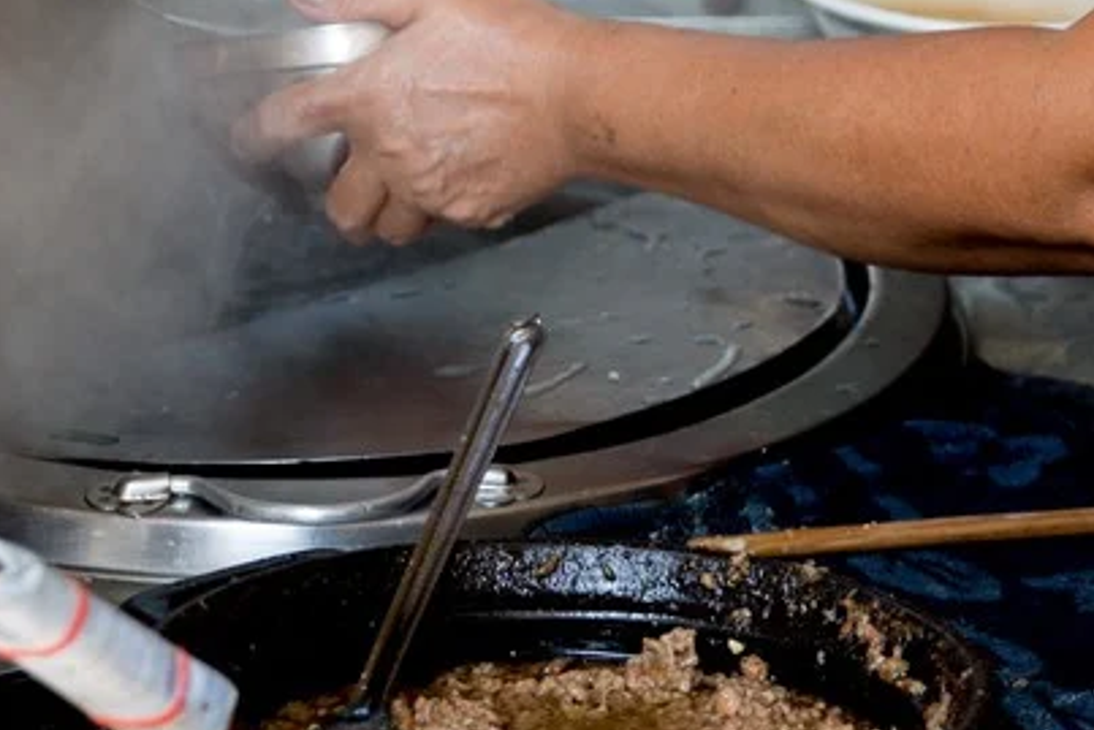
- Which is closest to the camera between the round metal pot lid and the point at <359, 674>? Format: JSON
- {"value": "point at <359, 674>"}
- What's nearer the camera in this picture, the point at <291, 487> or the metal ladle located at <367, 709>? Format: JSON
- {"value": "metal ladle located at <367, 709>"}
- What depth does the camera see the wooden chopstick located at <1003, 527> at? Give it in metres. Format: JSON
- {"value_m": 1.32}
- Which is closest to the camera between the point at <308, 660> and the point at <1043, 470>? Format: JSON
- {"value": "point at <308, 660>"}
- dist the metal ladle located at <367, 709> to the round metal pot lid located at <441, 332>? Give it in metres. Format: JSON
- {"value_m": 0.45}
